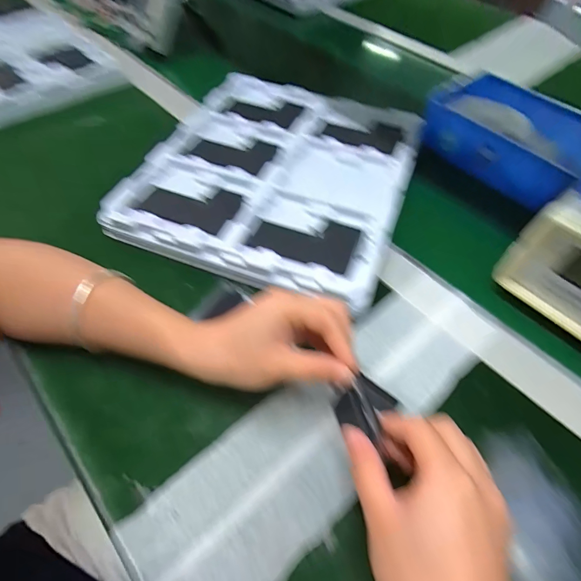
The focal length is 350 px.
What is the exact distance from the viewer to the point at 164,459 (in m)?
0.259

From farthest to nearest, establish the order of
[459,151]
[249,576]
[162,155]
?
[459,151] > [162,155] > [249,576]

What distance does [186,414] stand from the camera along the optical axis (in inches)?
11.03

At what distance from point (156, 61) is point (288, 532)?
81.9 cm

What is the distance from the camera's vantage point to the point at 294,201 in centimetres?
39.9

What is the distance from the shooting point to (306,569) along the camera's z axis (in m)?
0.226

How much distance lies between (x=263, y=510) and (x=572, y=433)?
0.809ft

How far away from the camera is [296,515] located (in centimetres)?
24.4

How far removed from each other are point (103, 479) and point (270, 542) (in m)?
0.125

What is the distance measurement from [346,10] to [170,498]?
1120mm

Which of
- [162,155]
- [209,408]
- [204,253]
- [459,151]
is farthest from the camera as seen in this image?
[459,151]

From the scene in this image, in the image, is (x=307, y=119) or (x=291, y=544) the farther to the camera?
(x=307, y=119)

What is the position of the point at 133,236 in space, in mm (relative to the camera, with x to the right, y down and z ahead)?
(-160, -55, 362)

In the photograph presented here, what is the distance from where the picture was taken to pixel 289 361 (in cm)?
23.3

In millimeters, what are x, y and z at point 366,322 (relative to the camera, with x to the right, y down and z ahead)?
(72, 30, 335)

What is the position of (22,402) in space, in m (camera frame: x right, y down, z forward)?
(-0.774, 0.323, 1.024)

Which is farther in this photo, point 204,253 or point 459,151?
point 459,151

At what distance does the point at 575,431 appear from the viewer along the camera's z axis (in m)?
0.280

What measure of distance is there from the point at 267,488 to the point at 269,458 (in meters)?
0.020

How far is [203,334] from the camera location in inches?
9.84

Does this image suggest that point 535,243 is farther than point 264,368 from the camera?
Yes

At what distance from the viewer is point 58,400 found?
0.961 feet

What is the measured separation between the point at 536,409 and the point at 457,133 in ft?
1.131
